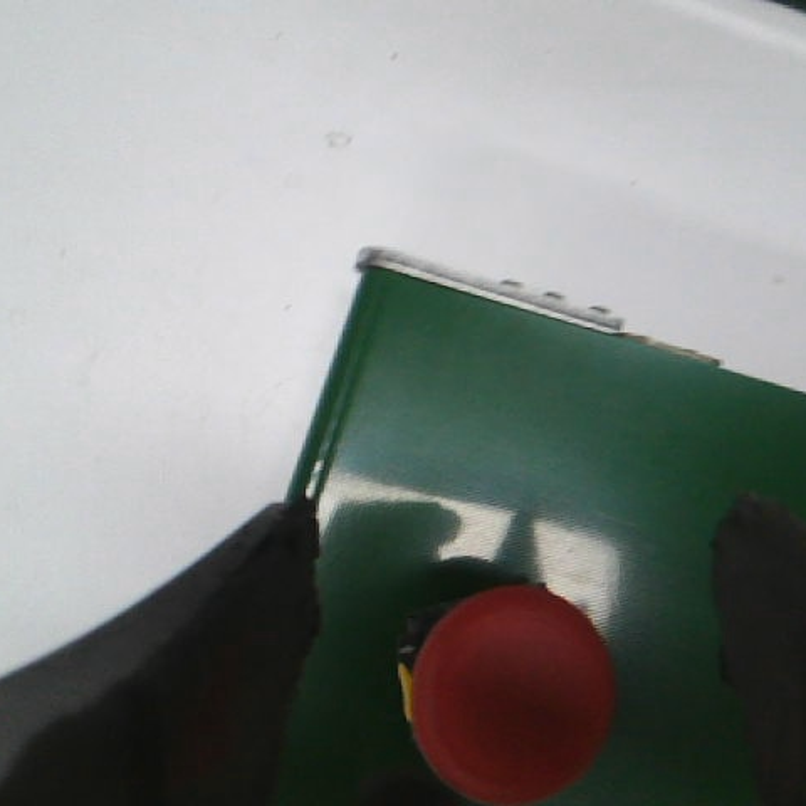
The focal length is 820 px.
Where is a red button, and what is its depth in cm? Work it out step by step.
Location: (514, 672)
Endpoints: (413, 696), (613, 696)
Span in the image = 613 - 413 = 200 px
Real span ≈ 3.6 cm
Depth = focal length * real span / span in the image = 820 * 3.6 / 200 = 14.8 cm
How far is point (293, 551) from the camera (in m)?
0.114
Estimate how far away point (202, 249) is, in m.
0.293
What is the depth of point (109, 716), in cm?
6.7
